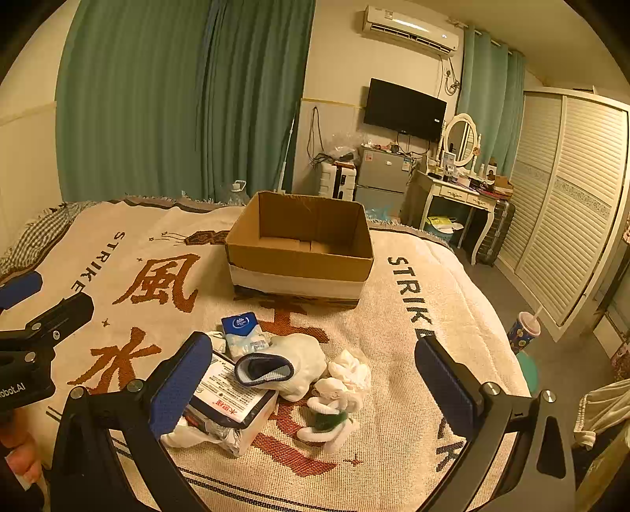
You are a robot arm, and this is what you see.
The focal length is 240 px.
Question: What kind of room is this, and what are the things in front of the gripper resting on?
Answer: It looks like a bedroom, with the things resting on a bed covered by a cream woven blanket.

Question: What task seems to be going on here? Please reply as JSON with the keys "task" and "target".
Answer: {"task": "packing small items", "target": "open cardboard box"}

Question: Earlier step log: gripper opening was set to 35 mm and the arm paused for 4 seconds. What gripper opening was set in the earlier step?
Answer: 35 mm

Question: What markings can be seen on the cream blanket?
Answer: It has large reddish-brown East Asian characters and dark lettering that includes the word "STRIKE".

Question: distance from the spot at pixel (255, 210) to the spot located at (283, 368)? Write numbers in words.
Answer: Three hundred thirty-eight millimetres.

